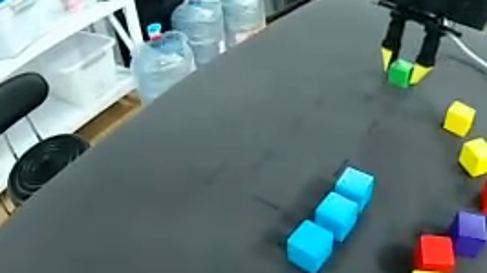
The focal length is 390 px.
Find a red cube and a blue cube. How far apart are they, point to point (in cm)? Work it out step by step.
Red cube: at (436, 250), depth ≈ 32.2 cm
Blue cube: at (310, 242), depth ≈ 33.1 cm
Offset across the image ≈ 11.3 cm
Depth offset = 33.1 − 32.2 = 0.9 cm
Total distance = √(offset across the image² + depth offset²) = √(11.3² + 0.9²) = 11.3 cm
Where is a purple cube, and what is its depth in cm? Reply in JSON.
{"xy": [467, 228], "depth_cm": 33.6}
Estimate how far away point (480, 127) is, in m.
0.485
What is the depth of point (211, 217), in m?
0.390
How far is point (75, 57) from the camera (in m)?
1.564
